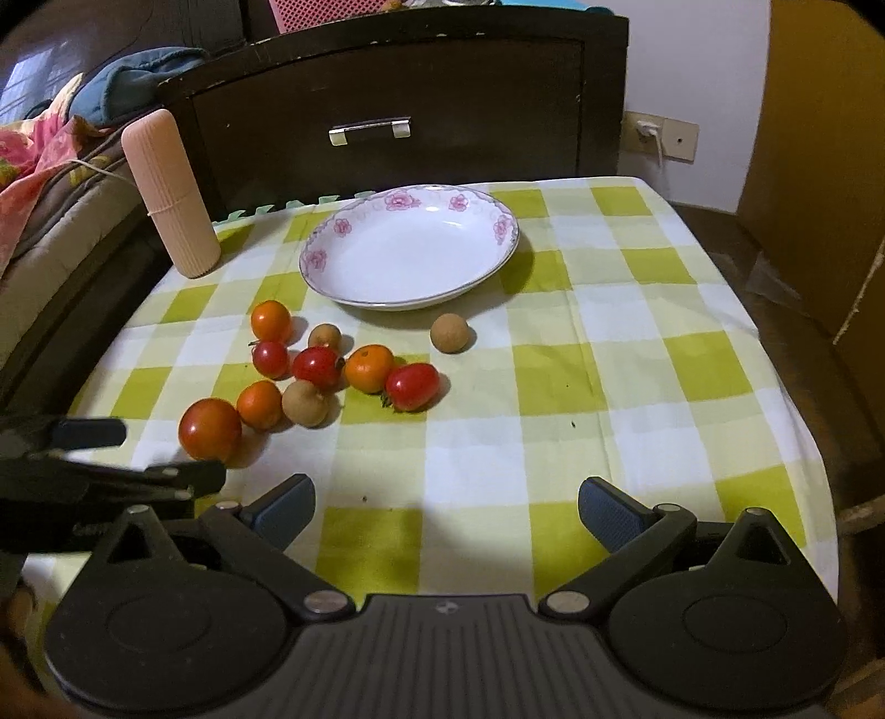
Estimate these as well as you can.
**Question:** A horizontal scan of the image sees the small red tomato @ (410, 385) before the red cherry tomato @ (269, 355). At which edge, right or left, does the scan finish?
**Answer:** left

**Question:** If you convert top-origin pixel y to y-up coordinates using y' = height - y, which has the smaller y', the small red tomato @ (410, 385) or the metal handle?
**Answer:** the small red tomato

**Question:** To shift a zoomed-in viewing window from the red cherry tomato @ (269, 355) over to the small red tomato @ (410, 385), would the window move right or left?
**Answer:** right

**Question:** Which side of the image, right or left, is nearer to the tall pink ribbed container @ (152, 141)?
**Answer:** left

